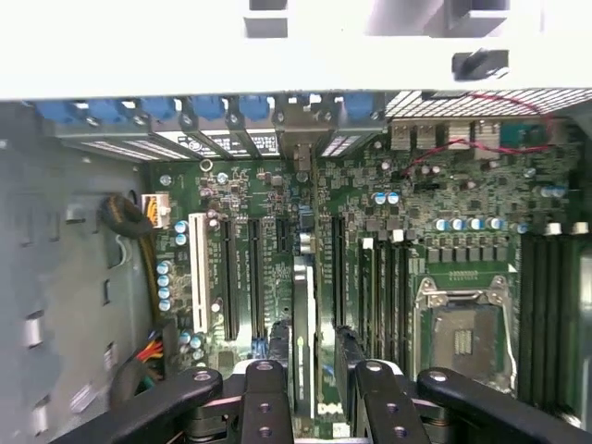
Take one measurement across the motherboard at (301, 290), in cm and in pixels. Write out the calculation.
True size ≈ 27.5 cm
Endpoints: (162, 314), (521, 253)
Size in pixels = sqrt((521 - 162)^2 + (314 - 253)^2) = 364 px
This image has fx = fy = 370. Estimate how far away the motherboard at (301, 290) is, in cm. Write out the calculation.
Distance = focal length * true size / size in pixels = 370 * 27.5 / 364 = 28.0 cm
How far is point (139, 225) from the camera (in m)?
0.218
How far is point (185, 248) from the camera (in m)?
0.268
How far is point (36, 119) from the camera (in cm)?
15.5
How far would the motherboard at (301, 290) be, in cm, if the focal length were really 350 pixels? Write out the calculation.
Distance = focal length * true size / size in pixels = 350 * 27.5 / 364 = 26.4 cm
